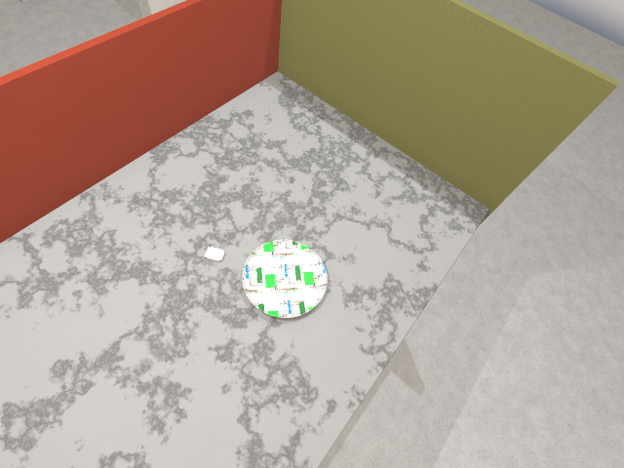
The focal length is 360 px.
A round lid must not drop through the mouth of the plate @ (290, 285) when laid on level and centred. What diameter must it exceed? 19.3 centimeters.
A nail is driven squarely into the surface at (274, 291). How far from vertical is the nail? 0°.
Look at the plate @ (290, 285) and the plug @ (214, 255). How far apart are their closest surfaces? 5.8 centimeters.
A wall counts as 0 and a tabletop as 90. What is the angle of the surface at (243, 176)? 90°.
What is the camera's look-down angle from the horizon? 58°.
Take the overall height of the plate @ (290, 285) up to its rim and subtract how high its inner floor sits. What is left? 1.4 centimeters.
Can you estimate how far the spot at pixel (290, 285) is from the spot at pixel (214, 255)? 18.9 centimeters.
